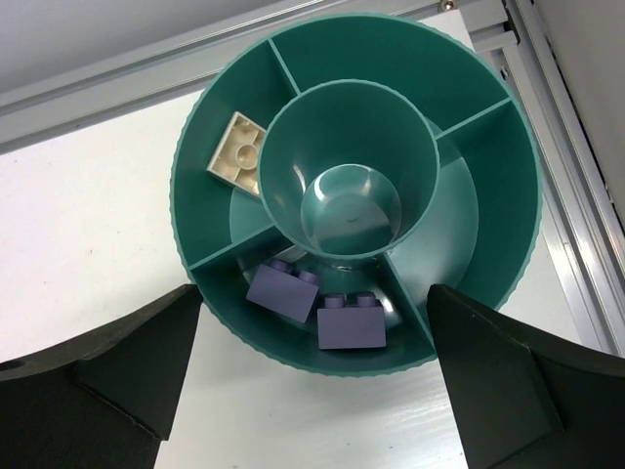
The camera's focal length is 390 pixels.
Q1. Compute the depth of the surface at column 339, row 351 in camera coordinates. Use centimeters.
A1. 16.2 cm.

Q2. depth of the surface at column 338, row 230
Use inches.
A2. 7.3 in.

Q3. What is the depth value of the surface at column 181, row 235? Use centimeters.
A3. 15.6 cm.

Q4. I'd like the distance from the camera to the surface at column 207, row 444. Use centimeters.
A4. 23.8 cm.

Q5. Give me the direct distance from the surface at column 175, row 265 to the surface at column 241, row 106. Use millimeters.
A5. 123 mm.

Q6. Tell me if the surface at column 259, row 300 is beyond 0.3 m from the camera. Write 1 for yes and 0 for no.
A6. 0

